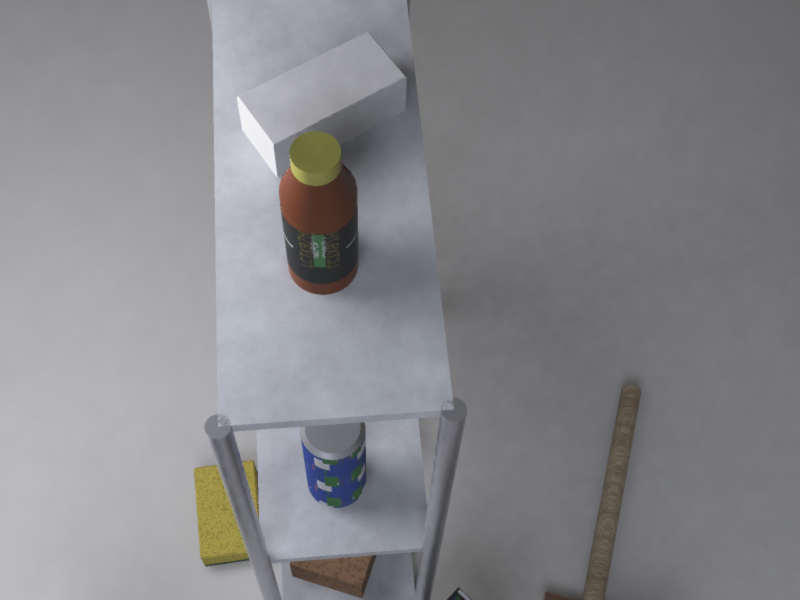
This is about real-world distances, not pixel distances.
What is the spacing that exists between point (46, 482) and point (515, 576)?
56.9 centimetres

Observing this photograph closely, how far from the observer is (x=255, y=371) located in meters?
0.752

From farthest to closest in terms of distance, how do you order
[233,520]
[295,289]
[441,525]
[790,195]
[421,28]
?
[421,28]
[790,195]
[233,520]
[441,525]
[295,289]

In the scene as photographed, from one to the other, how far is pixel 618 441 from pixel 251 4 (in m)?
0.749

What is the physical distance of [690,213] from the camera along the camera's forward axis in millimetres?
1586

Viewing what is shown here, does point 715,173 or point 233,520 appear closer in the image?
point 233,520

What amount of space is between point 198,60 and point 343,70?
92.8 cm

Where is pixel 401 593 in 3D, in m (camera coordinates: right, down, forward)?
(0.002, 0.336, 1.325)

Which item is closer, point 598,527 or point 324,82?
point 324,82

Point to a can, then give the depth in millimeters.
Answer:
[335, 462], 930 millimeters

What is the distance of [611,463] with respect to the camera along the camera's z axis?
139.2 cm

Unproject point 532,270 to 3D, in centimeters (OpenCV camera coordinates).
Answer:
(17.6, -3.9, 153.9)

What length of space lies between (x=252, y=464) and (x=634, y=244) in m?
0.592

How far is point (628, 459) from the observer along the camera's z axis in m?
1.397

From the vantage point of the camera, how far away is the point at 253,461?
1370 mm

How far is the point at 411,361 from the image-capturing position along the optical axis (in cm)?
75.8

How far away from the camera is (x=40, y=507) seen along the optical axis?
1.373 metres

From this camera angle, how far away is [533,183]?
1.604m
